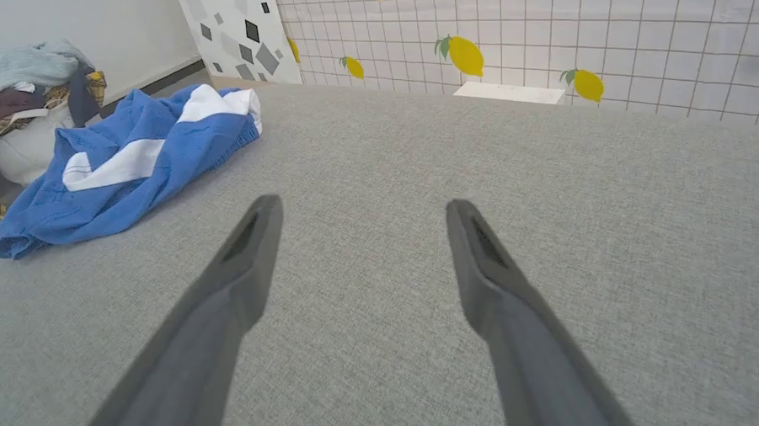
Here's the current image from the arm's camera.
The estimate for the length of the garment at (x=125, y=162) is 25.1 centimetres.
